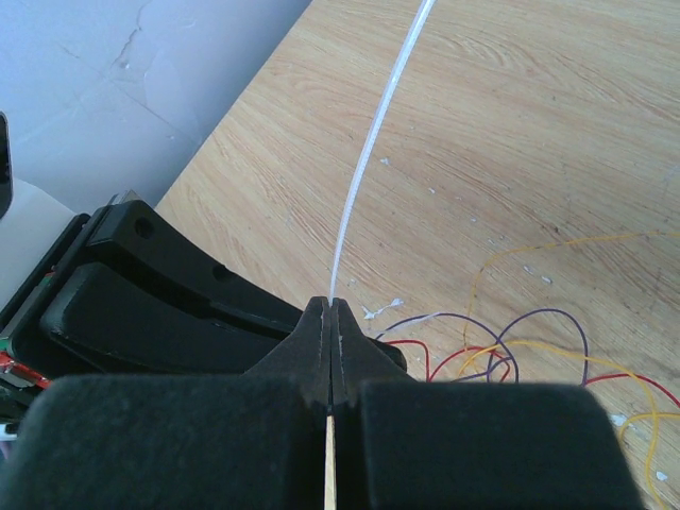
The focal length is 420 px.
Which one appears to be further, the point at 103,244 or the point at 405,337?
the point at 405,337

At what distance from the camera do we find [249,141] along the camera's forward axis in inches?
22.15

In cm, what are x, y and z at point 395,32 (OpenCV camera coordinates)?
(6.3, -26.6, 49.0)

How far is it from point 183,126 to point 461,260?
494 millimetres

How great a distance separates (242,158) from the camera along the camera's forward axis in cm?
55.8

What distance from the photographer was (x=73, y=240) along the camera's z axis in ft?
0.478

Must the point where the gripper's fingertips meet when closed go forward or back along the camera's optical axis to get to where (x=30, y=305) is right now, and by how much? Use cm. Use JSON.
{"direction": "back", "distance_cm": 3.0}

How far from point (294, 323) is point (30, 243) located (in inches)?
3.66

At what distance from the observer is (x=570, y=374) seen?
0.969 ft

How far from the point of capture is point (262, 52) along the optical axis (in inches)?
25.79

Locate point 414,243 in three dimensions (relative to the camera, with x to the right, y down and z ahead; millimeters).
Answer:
(67, -13, 390)

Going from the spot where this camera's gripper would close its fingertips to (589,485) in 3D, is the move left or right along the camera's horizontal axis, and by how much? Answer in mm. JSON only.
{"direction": "right", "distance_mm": 23}

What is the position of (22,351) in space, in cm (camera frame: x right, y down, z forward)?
(-8.8, 2.6, 11.3)

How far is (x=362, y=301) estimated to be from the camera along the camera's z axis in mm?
398

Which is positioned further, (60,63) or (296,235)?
(60,63)

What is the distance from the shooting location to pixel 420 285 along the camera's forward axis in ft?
1.228

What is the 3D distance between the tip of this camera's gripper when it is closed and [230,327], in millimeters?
37

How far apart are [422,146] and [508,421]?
41.4cm

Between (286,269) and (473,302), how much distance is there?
0.205 m

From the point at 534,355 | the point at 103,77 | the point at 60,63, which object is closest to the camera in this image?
the point at 534,355

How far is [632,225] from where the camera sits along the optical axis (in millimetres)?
306

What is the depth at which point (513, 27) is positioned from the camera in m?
0.411

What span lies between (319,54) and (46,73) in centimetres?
33.4

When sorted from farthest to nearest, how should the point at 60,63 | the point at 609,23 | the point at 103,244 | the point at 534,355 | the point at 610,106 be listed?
the point at 60,63, the point at 609,23, the point at 610,106, the point at 534,355, the point at 103,244

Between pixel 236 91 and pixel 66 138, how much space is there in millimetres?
252

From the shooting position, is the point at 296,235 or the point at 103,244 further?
the point at 296,235

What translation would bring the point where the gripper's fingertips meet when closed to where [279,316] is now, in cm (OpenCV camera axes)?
(-1.8, 0.5, 1.1)
